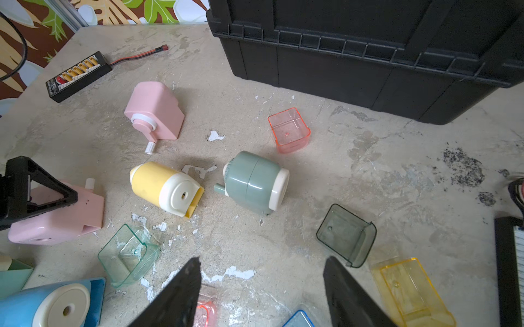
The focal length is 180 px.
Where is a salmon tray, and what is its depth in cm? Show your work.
Location: (289, 130)
Edge pixels: (274, 136), (306, 124)
Apparent size = √((306 - 274)² + (136 - 124)²) = 34 px
True size ≈ 5.9 cm
Depth = focal length · true size / apparent size = 180 · 5.9 / 34 = 31.2 cm
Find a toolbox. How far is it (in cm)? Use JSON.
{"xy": [368, 42], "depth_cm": 22.6}
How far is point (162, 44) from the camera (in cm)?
48.3
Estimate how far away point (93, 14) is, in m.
0.585
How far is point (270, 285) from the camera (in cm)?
23.5
